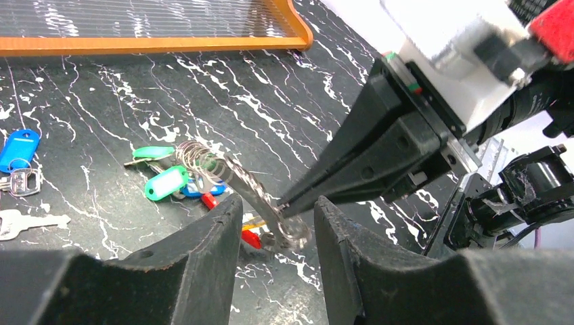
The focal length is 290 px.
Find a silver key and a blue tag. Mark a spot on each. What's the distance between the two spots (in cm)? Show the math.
Silver key: at (15, 182), depth: about 24.8 cm
Blue tag: at (17, 155), depth: about 25.9 cm
Gap across the image: about 2.5 cm
Depth gap = 25.9 - 24.8 = 1.1 cm
Total distance = sqrt(gap across the image^2 + depth gap^2) = sqrt(2.5^2 + 1.1^2) = 2.7 cm
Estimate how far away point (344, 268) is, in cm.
7.8
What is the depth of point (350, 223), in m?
0.102
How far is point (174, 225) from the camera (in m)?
0.285
